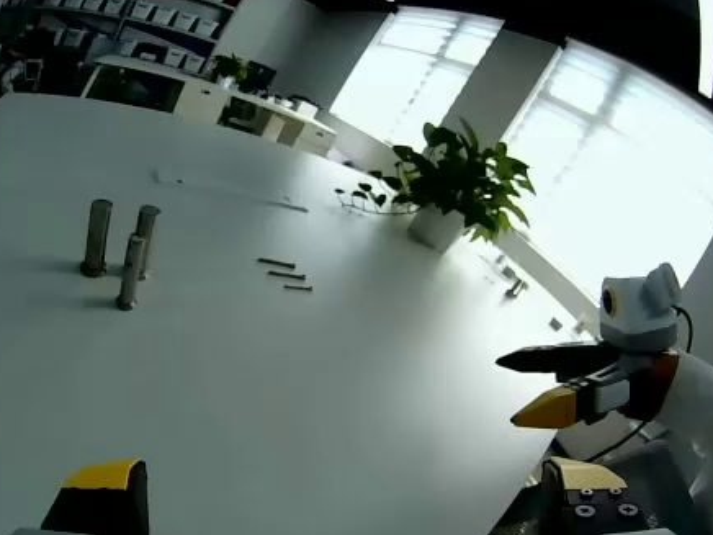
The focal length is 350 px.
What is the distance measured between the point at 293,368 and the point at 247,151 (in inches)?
28.72

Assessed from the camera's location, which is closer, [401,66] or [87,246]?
[87,246]

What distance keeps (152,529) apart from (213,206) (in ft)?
1.409

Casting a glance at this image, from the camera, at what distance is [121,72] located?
317.0 centimetres

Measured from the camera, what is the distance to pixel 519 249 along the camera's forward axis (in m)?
2.377

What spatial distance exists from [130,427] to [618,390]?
0.346 metres

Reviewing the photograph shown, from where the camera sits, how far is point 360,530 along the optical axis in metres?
0.179

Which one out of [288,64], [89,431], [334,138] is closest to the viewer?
[89,431]

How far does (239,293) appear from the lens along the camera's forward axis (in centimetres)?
33.4

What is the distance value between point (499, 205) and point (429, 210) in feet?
0.621

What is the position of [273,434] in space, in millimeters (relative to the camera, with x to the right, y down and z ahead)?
(-57, 116, 217)

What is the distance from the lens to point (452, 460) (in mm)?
281

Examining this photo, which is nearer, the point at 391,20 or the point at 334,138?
the point at 334,138

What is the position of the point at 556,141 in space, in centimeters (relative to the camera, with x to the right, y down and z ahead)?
(155.8, -103.1, 226.1)

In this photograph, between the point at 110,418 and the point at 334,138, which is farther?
the point at 334,138

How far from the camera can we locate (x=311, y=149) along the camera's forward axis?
3.322 m

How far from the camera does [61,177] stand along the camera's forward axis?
1.070 ft

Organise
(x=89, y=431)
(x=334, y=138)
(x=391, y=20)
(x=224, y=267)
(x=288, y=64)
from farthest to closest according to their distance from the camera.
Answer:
(x=288, y=64) → (x=391, y=20) → (x=334, y=138) → (x=224, y=267) → (x=89, y=431)

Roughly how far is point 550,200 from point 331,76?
3.359m

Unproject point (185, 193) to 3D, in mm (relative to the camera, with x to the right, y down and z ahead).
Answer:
(-250, -116, 462)

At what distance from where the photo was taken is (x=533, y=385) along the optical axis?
0.542 metres

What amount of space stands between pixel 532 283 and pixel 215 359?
5.611 ft

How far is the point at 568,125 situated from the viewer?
86.17 inches
